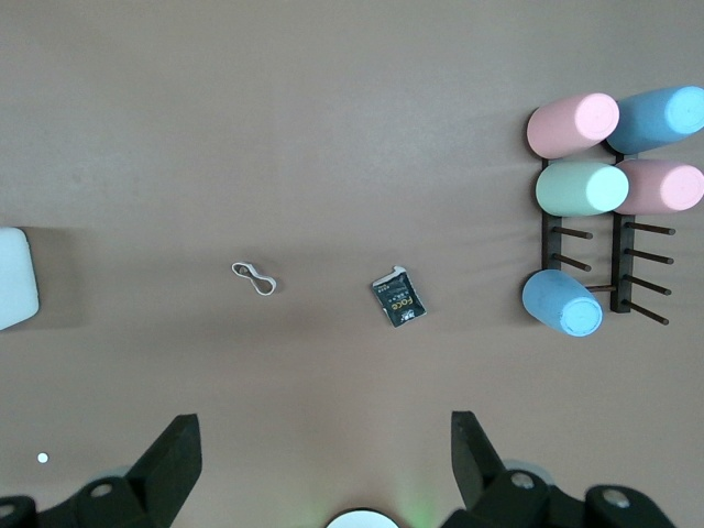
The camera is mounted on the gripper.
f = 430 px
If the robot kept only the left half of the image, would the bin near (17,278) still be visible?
Yes
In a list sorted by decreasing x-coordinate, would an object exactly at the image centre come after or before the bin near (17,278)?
Before
